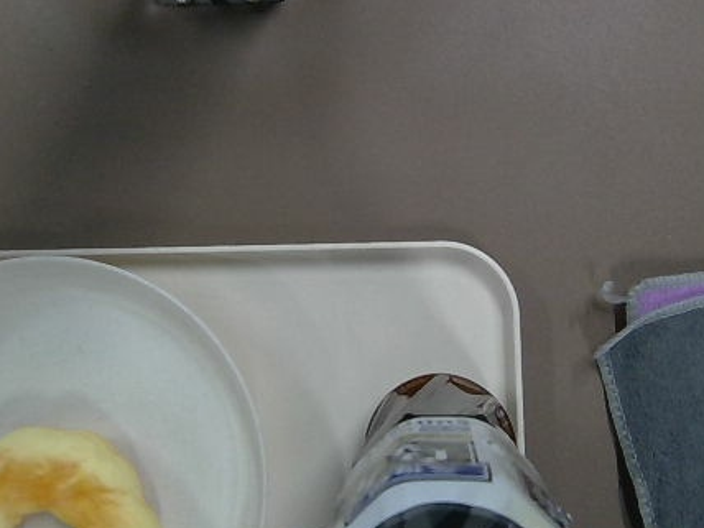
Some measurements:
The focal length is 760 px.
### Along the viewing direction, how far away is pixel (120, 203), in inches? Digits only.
14.6

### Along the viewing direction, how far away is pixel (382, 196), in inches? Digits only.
14.2

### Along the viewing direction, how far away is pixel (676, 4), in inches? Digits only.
13.9

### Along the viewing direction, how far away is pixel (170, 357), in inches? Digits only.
14.1

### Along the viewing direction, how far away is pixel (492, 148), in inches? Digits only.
14.1

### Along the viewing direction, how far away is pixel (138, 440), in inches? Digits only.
14.2

